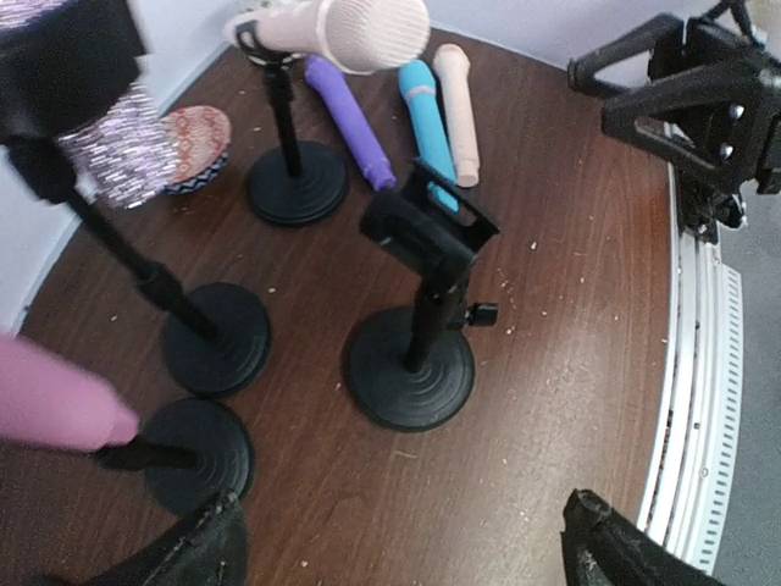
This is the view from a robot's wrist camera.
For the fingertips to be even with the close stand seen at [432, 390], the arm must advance 21.9 cm.
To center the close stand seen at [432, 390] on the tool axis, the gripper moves 2.3 cm to the right and 11.9 cm down.
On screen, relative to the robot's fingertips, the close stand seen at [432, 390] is higher.
